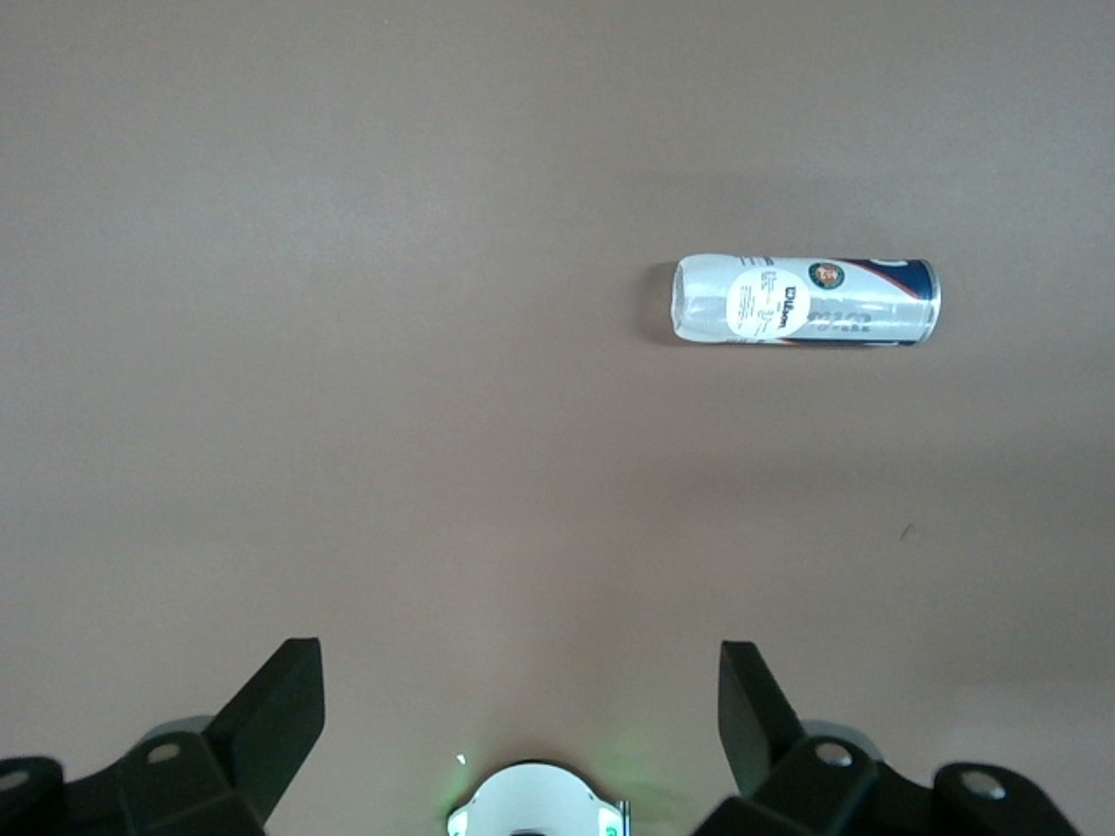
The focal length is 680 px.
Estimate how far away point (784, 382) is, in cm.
64.2
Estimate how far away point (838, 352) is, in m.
0.64
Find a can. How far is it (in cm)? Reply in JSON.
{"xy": [729, 296], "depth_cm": 54.8}
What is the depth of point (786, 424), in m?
0.65
